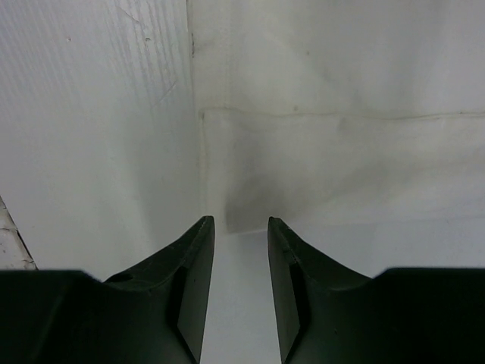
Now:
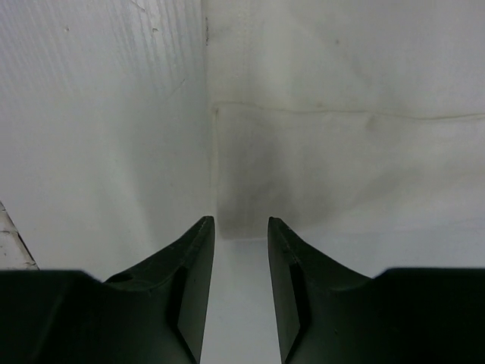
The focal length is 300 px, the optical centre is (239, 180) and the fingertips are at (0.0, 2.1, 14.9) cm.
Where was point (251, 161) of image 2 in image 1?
[236, 160]
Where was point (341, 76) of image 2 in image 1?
[313, 83]
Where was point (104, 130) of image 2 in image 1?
[102, 131]
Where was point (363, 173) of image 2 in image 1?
[337, 169]
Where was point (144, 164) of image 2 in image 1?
[139, 163]
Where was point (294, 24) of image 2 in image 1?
[270, 38]
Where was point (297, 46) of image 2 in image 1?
[273, 57]
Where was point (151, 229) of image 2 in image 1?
[149, 227]
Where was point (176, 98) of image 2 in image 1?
[167, 102]
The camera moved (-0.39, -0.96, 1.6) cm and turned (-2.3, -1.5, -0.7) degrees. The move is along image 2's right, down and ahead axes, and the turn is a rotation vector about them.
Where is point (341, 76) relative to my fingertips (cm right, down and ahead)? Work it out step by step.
In image 1: (313, 83)
Lens distortion: small
Corrected for the turn = (313, 83) rotated by (2.3, 1.5, 0.7) degrees = (324, 70)
Shift in x = 324 - 341 = -17 px
Pixels from centre = 324 - 239 = 85 px
Depth = (focal length · move right - pixels from centre · move ahead) / shift = (300 · (-0.39) - 85 · 1.6) / (-17) = (-117 - 136) / (-17) = -253 / (-17) = 14.9 cm
Right of the camera = (x - centre x) · depth / focal length = (341 - 239) · 14.9 / 300 = 5.1 cm
Down from the camera = (y - centre y) · depth / focal length = (76 - 180) · 14.9 / 300 = -5.2 cm
From the fingertips = (right, down, depth) - fingertips = (5.1, -5.2, 14.9) - (0.0, 2.1, 14.9) = (5.1, -7.3, 0.0) cm
Between the fingers? no
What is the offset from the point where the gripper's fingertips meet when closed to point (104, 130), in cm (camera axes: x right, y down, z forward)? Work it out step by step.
In image 1: (102, 131)
Lens distortion: small
Corrected for the turn = (102, 131) rotated by (2.3, 1.5, 0.7) degrees = (111, 118)
Shift in y = 118 - 130 = -12 px
Pixels from centre = 118 - 180 = -62 px
Depth = (focal length · move down - pixels from centre · move ahead) / shift = (300 · (-0.96) - (-62) · 1.6) / (-12) = (-288 - (-99.2)) / (-12) = -188.8 / (-12) = 15.7 cm
Right of the camera = (x - centre x) · depth / focal length = (104 - 239) · 15.7 / 300 = -7.1 cm
Down from the camera = (y - centre y) · depth / focal length = (130 - 180) · 15.7 / 300 = -2.6 cm
From the fingertips = (right, down, depth) - fingertips = (-7.1, -2.6, 15.7) - (0.0, 2.1, 14.9) = (-7.1, -4.7, 0.8) cm
Between the fingers? no
